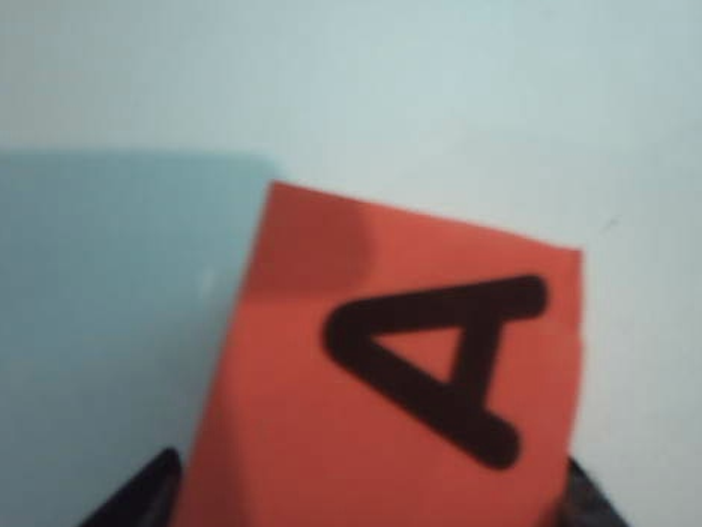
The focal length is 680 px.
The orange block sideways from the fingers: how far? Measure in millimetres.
Right by 3 millimeters
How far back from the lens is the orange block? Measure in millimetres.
90 millimeters
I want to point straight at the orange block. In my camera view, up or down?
Up
